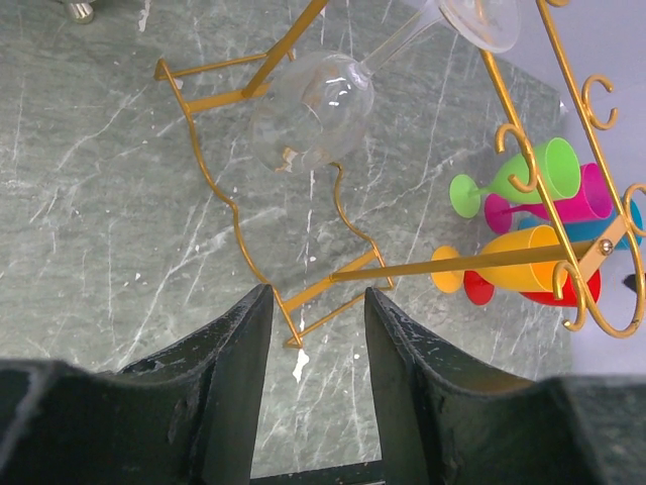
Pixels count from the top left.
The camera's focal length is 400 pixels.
(1) does the spot at (39,327) exceed 27 cm in distance from the camera
Solution: yes
(2) does the spot at (338,47) exceed 27 cm in distance from the camera
Solution: yes
(3) does the spot at (50,302) exceed 80 cm in distance from the camera
Solution: no
(4) does the spot at (417,112) exceed 29 cm in distance from the camera
Solution: yes
(5) does the spot at (356,265) exceed 20 cm in distance from the camera
Solution: yes
(6) does the spot at (311,470) exceed 24 cm in distance from the camera
Solution: yes
(7) Check whether the distance from the camera to the spot at (454,243) is below 100 cm.
Solution: yes
